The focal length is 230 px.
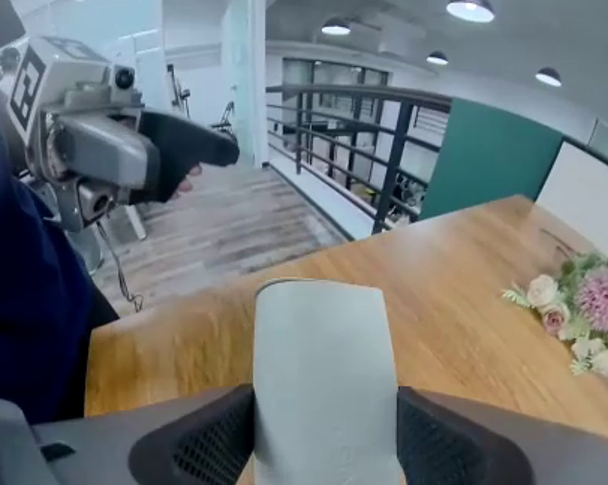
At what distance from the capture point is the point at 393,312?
0.215 meters

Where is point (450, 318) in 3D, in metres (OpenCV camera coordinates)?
(0.156, 0.078, 0.204)

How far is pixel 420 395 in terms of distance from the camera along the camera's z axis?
0.228 feet

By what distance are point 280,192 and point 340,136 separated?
4.428 meters

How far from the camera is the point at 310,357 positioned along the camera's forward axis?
83mm

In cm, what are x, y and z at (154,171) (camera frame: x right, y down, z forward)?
(-8.1, -4.1, 11.3)

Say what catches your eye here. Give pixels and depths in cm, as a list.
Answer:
- case [319, 376]: 7.9 cm

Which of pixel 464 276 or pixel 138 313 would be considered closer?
pixel 138 313

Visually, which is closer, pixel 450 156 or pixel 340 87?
pixel 450 156

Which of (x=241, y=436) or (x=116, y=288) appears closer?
(x=241, y=436)

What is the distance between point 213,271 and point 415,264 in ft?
4.267

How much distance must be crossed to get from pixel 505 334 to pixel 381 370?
21.6 cm

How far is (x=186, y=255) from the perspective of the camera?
4.884ft

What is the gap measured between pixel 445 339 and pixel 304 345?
17.9 centimetres

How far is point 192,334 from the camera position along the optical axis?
200 millimetres

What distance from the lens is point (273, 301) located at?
9.9cm

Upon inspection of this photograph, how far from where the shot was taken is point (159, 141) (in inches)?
7.36

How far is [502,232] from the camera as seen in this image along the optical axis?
1.132 feet
